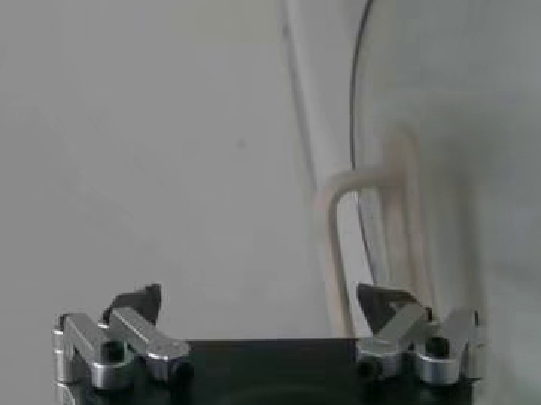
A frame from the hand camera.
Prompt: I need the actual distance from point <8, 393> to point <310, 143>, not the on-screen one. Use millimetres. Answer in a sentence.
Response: My estimate is 426 millimeters.

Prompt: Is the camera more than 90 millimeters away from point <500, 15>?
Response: Yes.

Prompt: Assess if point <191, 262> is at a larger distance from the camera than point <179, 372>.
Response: Yes.

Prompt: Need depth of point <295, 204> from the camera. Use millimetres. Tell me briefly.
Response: Roughly 538 millimeters.

